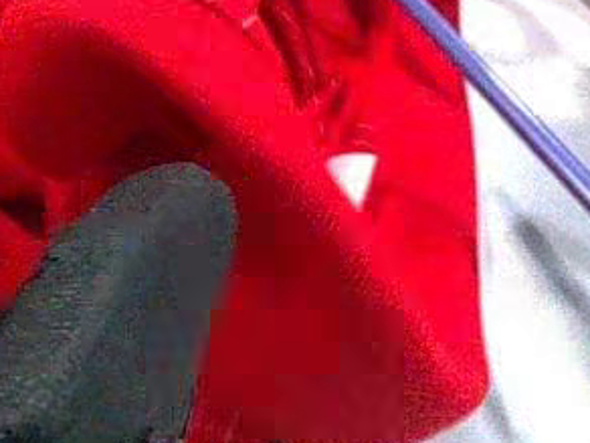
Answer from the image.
Looking through the camera, the point at 209,114 is about 12.6 centimetres away.
The point at 520,326 has a depth from the camera of 23.2 centimetres.
The camera's distance to the point at 580,5 is greater than its distance to the point at 13,330 by 28.4 centimetres.
The point at 399,316 sits 14.7 centimetres from the camera.
Depth comparison of the point at 217,203 and the point at 449,108: the farther is the point at 449,108.
